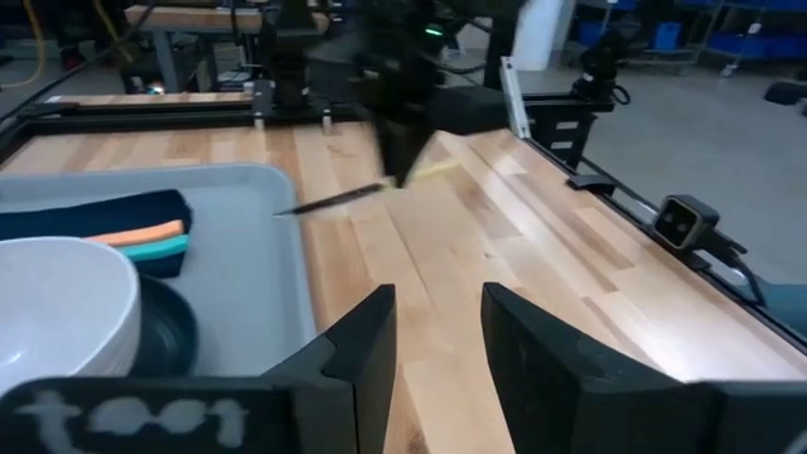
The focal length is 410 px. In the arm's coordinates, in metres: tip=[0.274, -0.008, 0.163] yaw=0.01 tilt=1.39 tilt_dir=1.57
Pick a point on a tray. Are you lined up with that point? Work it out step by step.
Tray: at (242, 283)
Where the gripper would land if it went straight down: below the image
Error right in the image: about -0.149 m
Error up in the image: about 0.201 m
Image right, in the arm's axes = (cos(yaw), sin(yaw)) = (cos(0.01), sin(0.01)) = (1.000, 0.010)
Image up, in the arm's axes = (-sin(yaw), cos(yaw)) = (-0.010, 1.000)
Move = error right * image right + error up * image up = -0.149 * (1.000, 0.010) + 0.201 * (-0.010, 1.000) = (-0.151, 0.200) m
New position = tip + move = (0.274, -0.008) + (-0.151, 0.200) = (0.123, 0.192) m
Distance to move = sqrt((-0.151)^2 + 0.200^2) = 0.251 m
Lined up (within 0.02 m)? 0.251 >= 0.02, so no
